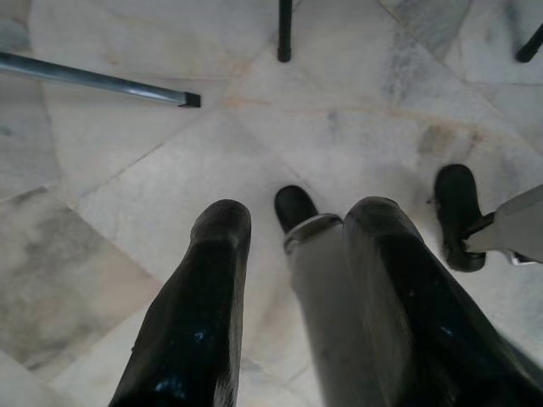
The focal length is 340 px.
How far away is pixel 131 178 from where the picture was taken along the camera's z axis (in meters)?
0.604

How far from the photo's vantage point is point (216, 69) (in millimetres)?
588

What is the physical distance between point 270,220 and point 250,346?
24.1cm

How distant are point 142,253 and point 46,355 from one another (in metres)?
0.273

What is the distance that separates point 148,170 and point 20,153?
0.230m

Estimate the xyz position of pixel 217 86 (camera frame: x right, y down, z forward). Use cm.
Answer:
(-9.5, -20.7, 59.1)

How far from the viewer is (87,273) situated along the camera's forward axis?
622mm

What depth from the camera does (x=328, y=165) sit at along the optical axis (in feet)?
1.996

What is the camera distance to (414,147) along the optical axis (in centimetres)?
60.6

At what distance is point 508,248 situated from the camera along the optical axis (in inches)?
17.32

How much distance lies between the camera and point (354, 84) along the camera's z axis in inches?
23.36

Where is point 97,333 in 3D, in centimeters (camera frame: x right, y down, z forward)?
(-32.6, 23.9, 63.4)

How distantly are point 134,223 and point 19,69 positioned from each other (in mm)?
298

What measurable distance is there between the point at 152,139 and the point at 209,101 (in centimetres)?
12.1

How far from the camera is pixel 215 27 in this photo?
1.908ft

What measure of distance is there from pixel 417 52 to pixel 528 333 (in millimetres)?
558

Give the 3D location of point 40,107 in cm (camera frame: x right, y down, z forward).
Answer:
(-40.6, -17.2, 59.1)

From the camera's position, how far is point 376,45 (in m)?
0.587
